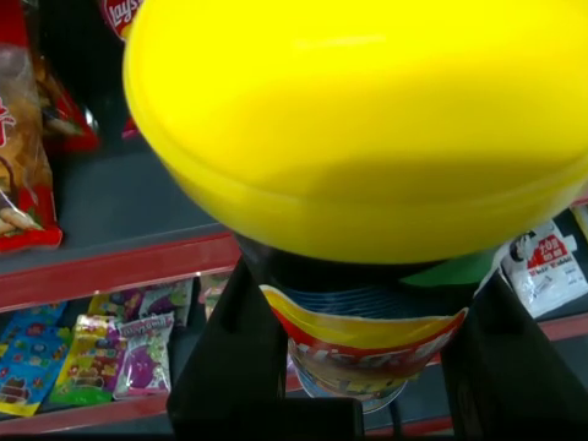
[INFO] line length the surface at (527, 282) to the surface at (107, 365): 0.774 m
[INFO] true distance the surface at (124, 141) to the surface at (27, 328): 0.540 m
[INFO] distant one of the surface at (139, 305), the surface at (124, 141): the surface at (139, 305)
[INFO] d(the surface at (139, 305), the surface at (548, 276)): 0.783 m
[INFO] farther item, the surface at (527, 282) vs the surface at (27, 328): the surface at (27, 328)
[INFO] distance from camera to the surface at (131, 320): 0.792 m
